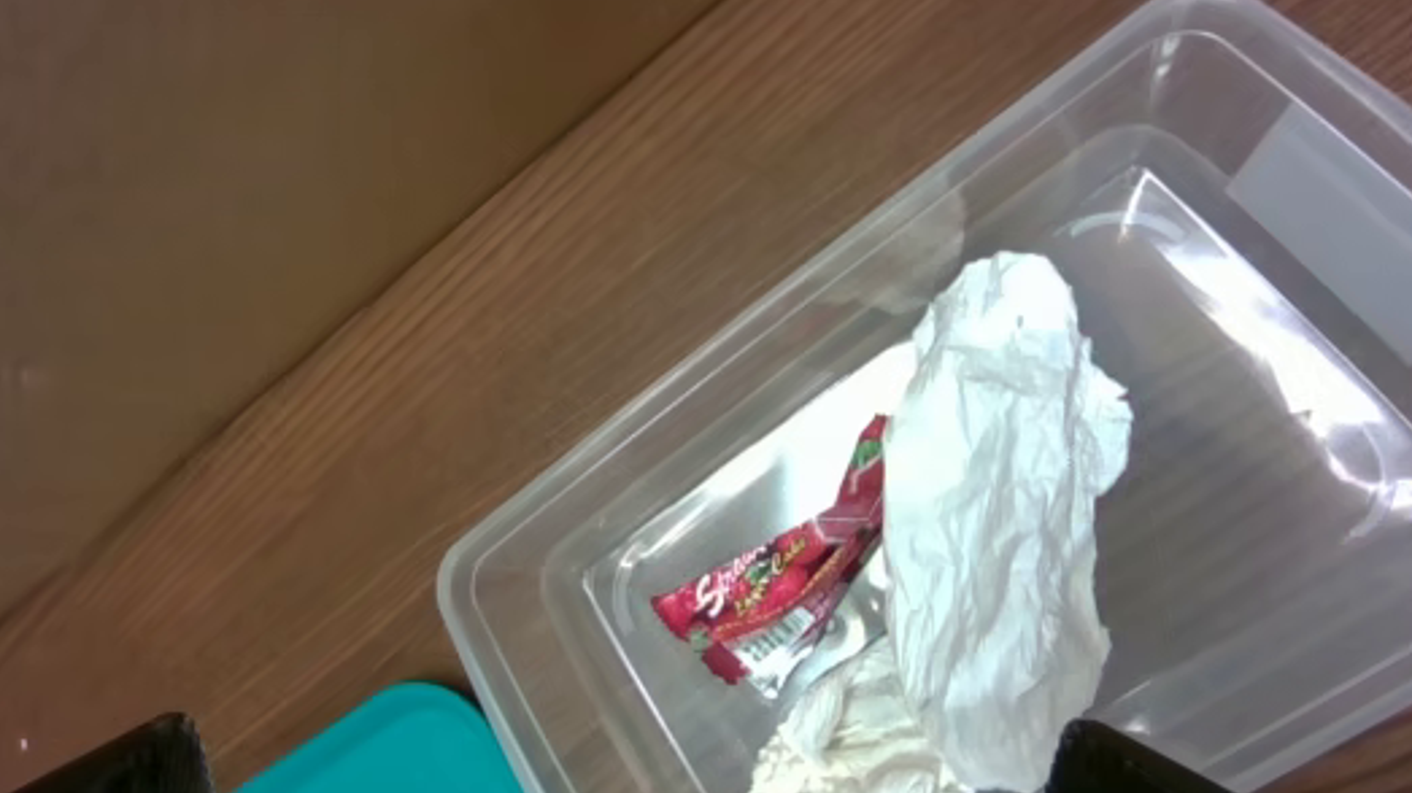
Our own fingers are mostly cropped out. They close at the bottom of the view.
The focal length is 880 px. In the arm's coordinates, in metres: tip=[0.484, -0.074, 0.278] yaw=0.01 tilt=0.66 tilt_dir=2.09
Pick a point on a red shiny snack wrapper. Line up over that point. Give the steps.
Red shiny snack wrapper: at (784, 581)
Going straight down, the gripper lands at: (874, 618)
Offset right in the image ≈ -0.029 m
Offset up in the image ≈ 0.015 m
Image right, in the arm's axes = (cos(yaw), sin(yaw)) = (cos(0.01), sin(0.01)) = (1.000, 0.010)
Image up, in the arm's axes = (-sin(yaw), cos(yaw)) = (-0.010, 1.000)
Move = offset right · image right + offset up · image up = -0.029 · (1.000, 0.010) + 0.015 · (-0.010, 1.000) = (-0.029, 0.015) m
Goal = tip + move = (0.484, -0.074) + (-0.029, 0.015) = (0.455, -0.059) m
Length of the move = √((-0.029)² + 0.015²) = 0.033 m
Lined up before the move (within 0.02 m)? 0.033 ≥ 0.02, so no
